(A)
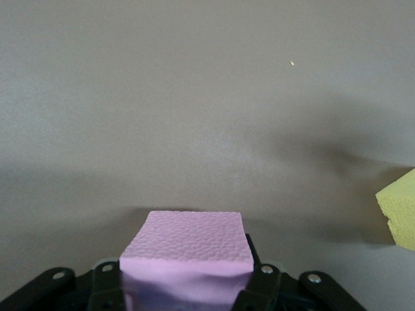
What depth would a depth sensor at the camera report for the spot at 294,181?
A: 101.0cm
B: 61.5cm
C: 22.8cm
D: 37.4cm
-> C
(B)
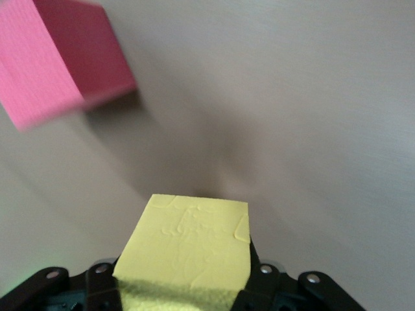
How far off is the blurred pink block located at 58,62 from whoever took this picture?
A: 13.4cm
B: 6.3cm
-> A
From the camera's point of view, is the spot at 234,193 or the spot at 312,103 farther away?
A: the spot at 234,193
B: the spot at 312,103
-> A
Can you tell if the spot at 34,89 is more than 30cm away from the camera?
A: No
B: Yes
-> A
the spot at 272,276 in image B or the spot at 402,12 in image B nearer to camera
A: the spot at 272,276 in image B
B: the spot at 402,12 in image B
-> A
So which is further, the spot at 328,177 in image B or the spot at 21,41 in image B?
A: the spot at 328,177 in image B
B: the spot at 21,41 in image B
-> A
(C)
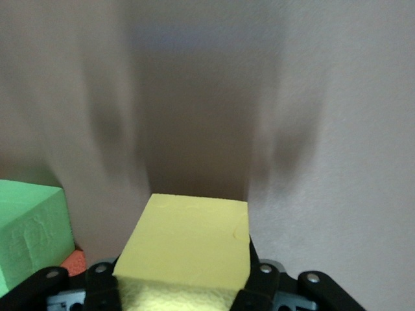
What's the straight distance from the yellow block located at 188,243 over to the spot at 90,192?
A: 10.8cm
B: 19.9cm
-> A
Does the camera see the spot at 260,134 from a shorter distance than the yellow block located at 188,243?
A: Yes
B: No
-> B
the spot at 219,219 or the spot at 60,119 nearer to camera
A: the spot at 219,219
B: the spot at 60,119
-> A
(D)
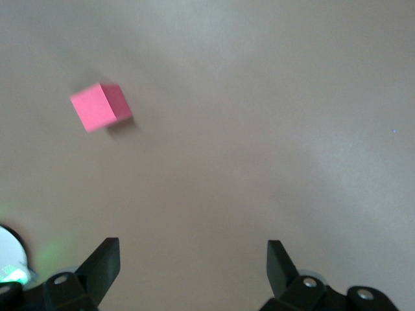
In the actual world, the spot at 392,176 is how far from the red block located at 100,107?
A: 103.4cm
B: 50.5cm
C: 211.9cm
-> B
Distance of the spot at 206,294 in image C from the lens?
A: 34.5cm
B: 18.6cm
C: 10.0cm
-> C
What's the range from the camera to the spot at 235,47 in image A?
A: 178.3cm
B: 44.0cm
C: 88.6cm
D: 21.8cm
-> D
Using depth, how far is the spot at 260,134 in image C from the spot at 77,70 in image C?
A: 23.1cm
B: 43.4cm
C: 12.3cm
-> C
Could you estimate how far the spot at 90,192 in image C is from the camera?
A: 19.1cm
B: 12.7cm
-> A
